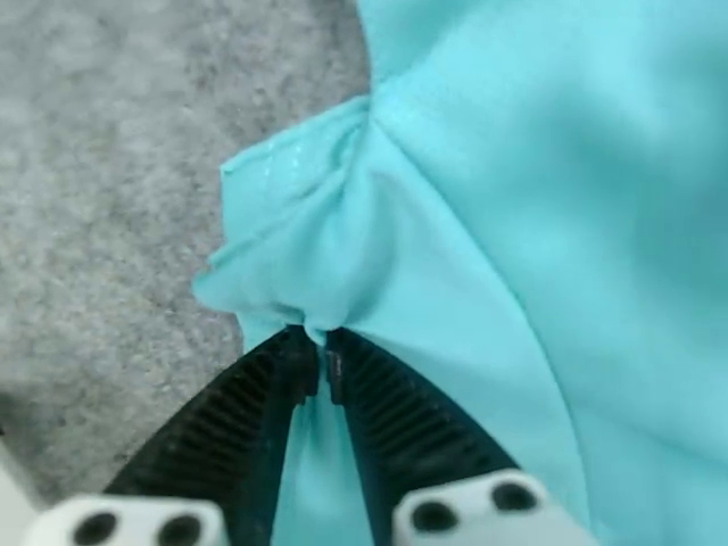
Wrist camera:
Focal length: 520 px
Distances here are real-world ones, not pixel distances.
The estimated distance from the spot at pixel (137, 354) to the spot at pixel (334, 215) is 61 millimeters.
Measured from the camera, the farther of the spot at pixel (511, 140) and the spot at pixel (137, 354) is the spot at pixel (137, 354).
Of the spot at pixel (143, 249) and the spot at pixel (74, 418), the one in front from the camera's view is the spot at pixel (143, 249).
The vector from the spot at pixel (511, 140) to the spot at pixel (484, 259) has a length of 25 millimeters.
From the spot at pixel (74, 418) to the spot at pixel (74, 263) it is 47 millimeters.
